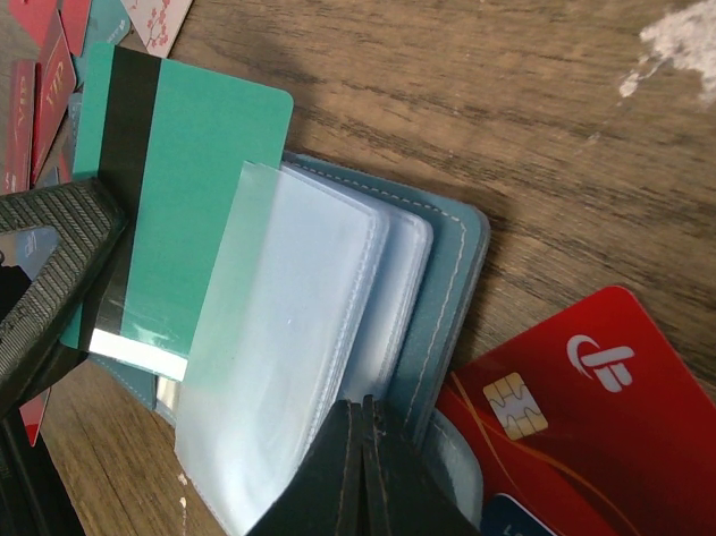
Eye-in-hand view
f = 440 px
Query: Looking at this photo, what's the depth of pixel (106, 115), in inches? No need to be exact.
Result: Its depth is about 4 in.
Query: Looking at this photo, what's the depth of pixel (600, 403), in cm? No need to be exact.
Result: I'd say 7 cm.
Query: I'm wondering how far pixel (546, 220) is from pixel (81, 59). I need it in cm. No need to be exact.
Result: Roughly 24 cm in a straight line.
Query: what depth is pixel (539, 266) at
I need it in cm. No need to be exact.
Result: It's about 8 cm away.
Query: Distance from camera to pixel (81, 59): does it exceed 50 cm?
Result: no
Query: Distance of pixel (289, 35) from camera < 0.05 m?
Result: no
